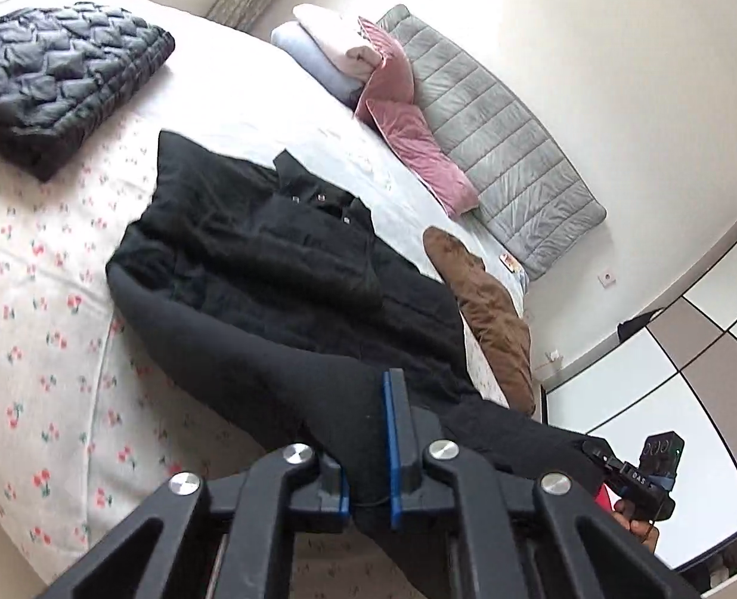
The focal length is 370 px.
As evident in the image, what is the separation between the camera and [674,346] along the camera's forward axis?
4.684ft

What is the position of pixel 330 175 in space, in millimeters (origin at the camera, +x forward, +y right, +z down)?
(898, -97, -315)

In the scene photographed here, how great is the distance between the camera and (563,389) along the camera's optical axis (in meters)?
2.182

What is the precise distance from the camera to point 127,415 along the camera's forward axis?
24.1 centimetres

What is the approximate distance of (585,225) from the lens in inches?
72.84

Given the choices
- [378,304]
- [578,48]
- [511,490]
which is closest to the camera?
[511,490]

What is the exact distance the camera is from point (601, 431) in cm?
153.1

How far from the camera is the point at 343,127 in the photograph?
1348 millimetres

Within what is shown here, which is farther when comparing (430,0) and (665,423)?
(430,0)

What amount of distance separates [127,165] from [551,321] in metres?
2.353

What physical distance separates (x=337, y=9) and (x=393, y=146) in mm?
1420

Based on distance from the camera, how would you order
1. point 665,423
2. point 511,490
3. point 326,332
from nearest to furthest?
point 511,490
point 326,332
point 665,423

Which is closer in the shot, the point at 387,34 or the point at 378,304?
the point at 378,304

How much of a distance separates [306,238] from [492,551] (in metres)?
0.501

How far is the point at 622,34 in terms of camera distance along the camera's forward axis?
1.400 meters

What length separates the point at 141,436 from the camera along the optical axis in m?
0.239

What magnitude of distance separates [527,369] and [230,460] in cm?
87.4

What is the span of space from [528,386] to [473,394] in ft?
0.922

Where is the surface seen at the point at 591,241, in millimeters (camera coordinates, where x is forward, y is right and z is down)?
(1914, 1356, -345)

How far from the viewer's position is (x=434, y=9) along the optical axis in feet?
5.951

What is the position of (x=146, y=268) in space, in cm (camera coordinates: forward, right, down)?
(31.4, -21.9, -2.9)

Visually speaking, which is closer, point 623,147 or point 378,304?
point 378,304

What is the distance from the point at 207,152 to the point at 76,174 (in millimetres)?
199
